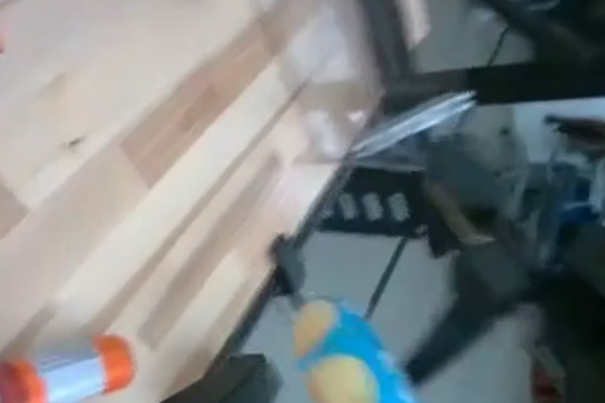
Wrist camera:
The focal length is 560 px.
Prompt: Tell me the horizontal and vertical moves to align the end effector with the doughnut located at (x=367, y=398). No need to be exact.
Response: left: 12 millimetres, down: 44 millimetres

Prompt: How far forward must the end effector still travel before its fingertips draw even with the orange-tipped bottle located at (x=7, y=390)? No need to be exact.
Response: 145 millimetres

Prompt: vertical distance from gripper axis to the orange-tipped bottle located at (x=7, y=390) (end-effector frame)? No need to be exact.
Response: down: 91 millimetres

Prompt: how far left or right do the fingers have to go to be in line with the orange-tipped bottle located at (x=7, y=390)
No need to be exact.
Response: left: 193 millimetres

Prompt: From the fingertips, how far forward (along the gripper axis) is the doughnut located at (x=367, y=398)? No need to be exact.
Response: 62 millimetres

